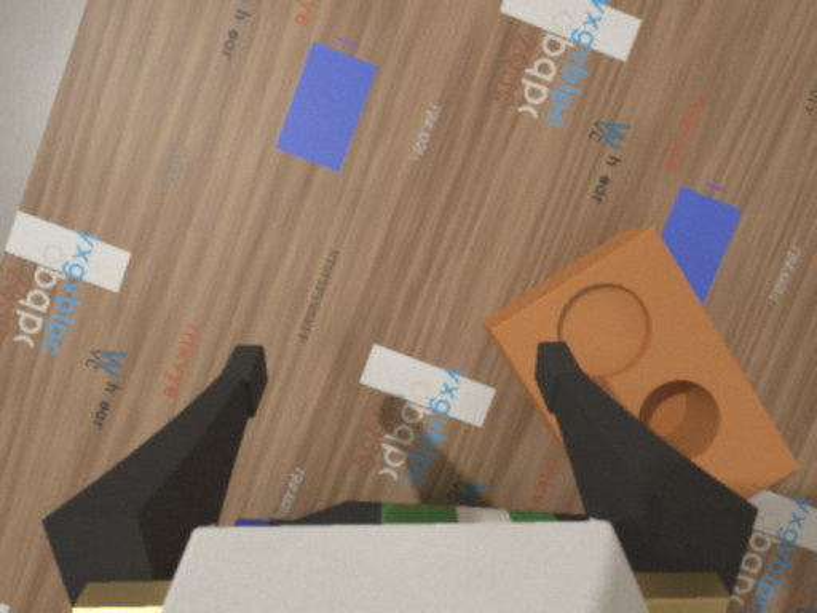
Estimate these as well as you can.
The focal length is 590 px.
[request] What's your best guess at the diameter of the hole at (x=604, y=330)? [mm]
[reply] roughly 36 mm
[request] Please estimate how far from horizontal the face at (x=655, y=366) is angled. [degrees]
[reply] roughly 0 degrees
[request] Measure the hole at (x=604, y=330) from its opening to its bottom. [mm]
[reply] roughly 6 mm
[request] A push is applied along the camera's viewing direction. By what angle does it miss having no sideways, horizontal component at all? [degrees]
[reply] roughly 4 degrees
